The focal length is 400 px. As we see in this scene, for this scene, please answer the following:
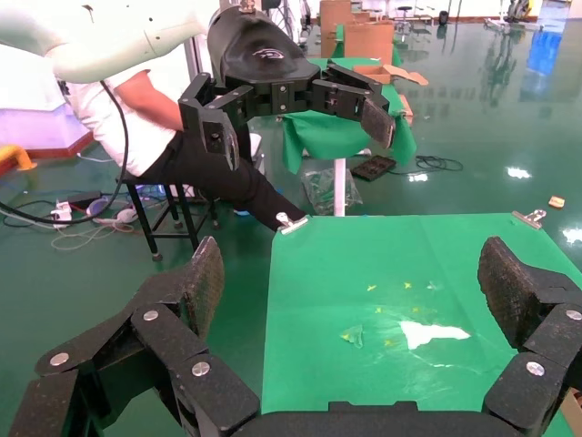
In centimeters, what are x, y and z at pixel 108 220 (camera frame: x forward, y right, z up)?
(207.8, -91.5, -1.3)

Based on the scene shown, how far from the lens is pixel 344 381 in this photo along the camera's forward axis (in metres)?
0.570

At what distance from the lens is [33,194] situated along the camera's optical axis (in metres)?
2.364

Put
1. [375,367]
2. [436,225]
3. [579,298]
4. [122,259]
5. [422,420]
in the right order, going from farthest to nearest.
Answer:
1. [122,259]
2. [436,225]
3. [375,367]
4. [579,298]
5. [422,420]

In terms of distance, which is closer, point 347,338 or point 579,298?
point 579,298

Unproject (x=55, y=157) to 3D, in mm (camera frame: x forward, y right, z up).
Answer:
(2730, -1538, 396)

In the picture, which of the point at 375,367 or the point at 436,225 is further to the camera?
the point at 436,225

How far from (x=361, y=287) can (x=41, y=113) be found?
8.253 ft

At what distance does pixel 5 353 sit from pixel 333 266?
4.301 feet

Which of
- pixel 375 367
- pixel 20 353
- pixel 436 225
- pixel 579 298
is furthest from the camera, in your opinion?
pixel 20 353

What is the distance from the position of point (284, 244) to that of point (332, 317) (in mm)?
229

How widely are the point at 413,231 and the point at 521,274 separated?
0.797 metres

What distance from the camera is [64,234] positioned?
203.4 cm

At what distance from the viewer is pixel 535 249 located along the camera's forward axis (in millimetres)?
801

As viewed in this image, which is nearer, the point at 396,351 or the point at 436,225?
the point at 396,351

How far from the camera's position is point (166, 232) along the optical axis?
2.020 metres

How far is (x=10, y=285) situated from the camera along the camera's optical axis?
1.740m

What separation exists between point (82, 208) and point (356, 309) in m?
1.934

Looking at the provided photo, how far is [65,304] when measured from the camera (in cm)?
163.3

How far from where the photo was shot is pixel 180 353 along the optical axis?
88 mm

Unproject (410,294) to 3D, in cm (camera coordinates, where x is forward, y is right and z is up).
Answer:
(71.1, 22.0, -14.0)

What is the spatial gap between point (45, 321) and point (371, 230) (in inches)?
52.86

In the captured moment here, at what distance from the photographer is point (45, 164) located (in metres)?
2.694
